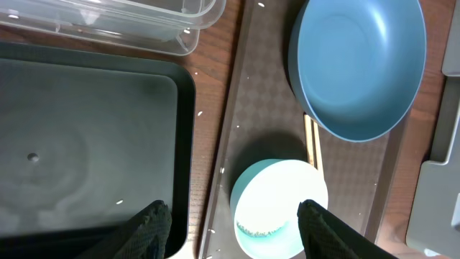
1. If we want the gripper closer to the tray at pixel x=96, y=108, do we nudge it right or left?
Left
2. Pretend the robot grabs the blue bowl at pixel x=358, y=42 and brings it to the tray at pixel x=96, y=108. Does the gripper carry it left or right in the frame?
Left
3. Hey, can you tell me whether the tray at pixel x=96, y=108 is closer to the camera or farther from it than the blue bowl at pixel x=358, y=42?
Closer
